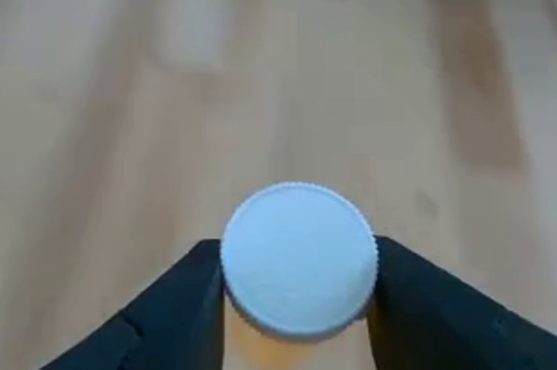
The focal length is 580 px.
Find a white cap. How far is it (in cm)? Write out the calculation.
Location: (297, 248)
Opposite edges: (221, 261), (376, 261)
Size in pixels = 376 - 221 = 155 px
True size: about 2.6 cm
Distance = focal length * true size / size in pixels = 580 * 2.6 / 155 = 9.7 cm
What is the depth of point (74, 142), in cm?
33.3
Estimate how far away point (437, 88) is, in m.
0.344
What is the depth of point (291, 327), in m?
0.091
